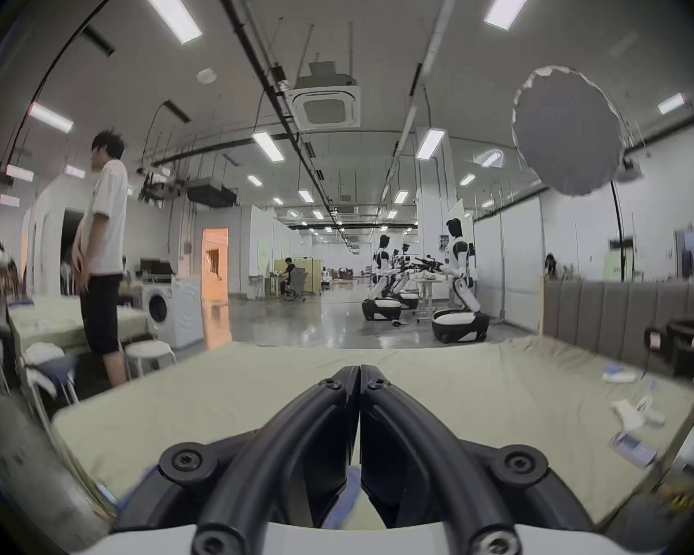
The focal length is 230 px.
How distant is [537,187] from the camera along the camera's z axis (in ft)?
20.432

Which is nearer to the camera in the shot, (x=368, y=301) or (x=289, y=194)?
(x=368, y=301)

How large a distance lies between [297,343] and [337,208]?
6624 mm

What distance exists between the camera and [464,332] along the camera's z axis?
2.537 metres

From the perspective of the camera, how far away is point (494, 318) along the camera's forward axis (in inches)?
138.49

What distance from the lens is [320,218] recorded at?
8472 millimetres

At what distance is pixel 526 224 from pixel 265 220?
7634mm

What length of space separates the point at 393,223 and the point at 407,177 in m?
1.770

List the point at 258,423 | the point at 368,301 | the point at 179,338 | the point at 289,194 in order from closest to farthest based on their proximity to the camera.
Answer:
the point at 258,423
the point at 179,338
the point at 368,301
the point at 289,194

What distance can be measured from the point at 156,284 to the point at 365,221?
7424 millimetres

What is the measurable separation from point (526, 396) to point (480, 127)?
24.623 feet

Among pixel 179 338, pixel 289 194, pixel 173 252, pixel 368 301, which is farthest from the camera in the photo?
pixel 289 194

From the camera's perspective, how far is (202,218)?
7.197m

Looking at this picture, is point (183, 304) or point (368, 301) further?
point (368, 301)

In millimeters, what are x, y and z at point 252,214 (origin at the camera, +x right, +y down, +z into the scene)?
(-3128, -2044, 7154)

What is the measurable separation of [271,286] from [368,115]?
20.148ft

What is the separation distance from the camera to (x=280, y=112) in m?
3.326

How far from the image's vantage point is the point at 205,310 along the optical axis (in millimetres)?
5157

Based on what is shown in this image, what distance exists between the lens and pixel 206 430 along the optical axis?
46.9 centimetres

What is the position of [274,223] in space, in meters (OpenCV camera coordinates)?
(-2.667, -1.949, 8.170)

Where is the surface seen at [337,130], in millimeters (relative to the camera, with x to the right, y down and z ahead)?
(-323, -4462, 6207)

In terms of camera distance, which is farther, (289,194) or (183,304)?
(289,194)

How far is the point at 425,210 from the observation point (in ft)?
20.582
